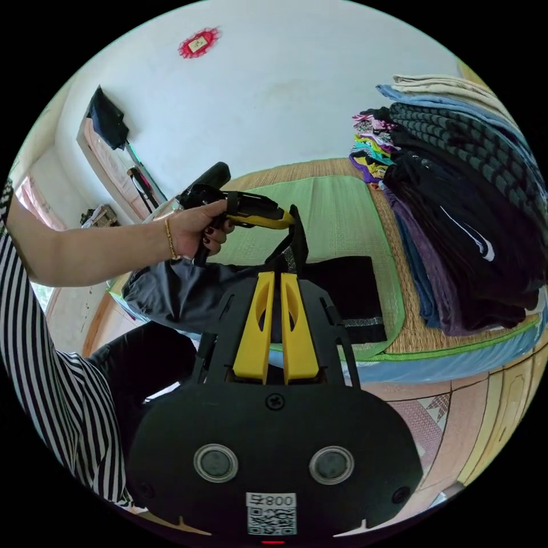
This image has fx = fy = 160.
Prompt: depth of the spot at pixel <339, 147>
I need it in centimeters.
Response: I'd say 93.4 centimeters.

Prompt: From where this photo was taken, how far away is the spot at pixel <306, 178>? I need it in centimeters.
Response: Maybe 90.2 centimeters.

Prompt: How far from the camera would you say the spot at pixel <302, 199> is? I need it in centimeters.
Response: Its depth is about 76.6 centimeters.

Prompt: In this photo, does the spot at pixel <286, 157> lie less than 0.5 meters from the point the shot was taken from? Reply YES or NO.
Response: NO

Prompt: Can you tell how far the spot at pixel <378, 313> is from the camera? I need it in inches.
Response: It's roughly 14.0 inches from the lens.

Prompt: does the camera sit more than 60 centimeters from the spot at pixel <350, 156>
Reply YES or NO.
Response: YES

